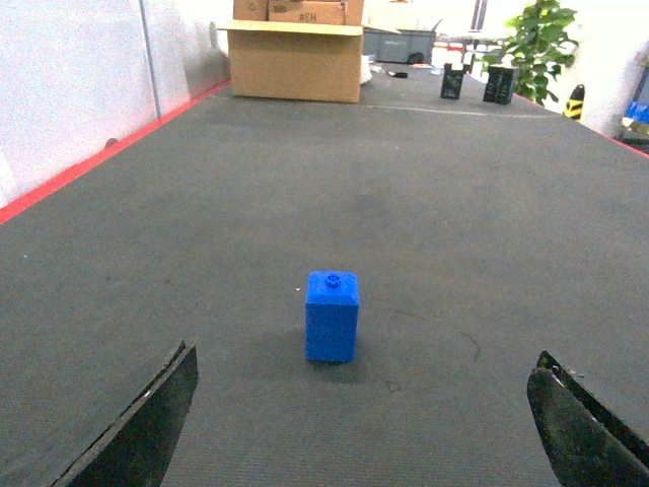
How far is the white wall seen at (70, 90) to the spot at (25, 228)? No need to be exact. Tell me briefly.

Around 14 inches, point to point.

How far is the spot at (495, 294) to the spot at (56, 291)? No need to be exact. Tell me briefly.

Around 20 inches, point to point.

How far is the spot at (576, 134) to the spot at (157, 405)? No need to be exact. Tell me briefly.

Around 56 inches, point to point.

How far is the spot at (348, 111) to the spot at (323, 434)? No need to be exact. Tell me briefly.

Around 47 inches, point to point.

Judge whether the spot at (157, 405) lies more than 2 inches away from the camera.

yes

